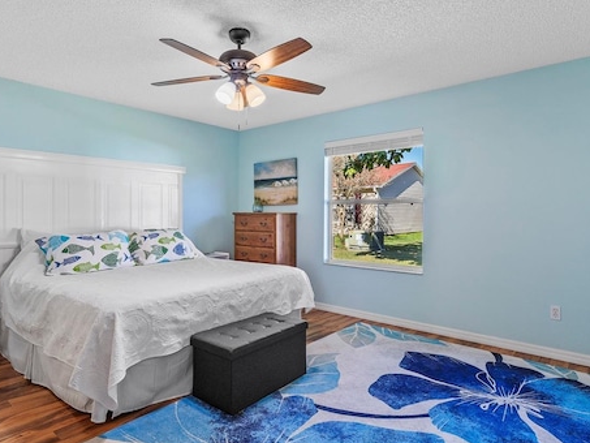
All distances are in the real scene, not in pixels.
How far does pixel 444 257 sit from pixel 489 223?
52cm

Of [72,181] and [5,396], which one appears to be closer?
[5,396]

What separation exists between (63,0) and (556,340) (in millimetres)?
4379

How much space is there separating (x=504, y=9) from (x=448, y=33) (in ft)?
1.20

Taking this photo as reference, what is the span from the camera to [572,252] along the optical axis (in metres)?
3.32

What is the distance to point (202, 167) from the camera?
5.18m

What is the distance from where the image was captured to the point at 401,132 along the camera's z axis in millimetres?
4197

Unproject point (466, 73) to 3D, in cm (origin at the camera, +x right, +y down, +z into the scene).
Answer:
(152, -132, 352)

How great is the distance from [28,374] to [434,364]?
3075mm

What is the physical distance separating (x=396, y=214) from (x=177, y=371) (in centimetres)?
289

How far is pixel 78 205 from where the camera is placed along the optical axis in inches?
153

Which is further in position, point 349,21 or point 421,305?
point 421,305

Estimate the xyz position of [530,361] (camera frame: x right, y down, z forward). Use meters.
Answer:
(1.91, 1.14, 3.31)

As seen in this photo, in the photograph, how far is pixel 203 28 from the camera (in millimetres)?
2503

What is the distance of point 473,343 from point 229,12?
3473 millimetres

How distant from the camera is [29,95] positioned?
3514 millimetres

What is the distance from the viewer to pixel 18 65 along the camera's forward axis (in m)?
3.07

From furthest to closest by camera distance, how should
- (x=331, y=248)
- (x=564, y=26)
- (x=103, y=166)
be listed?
(x=331, y=248)
(x=103, y=166)
(x=564, y=26)

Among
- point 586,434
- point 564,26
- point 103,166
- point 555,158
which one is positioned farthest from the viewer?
point 103,166

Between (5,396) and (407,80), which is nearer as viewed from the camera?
(5,396)

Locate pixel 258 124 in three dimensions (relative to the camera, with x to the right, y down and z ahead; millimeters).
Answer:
(-516, -1352, 5355)

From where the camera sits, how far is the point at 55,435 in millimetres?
2072

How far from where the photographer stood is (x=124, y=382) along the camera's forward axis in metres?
2.29
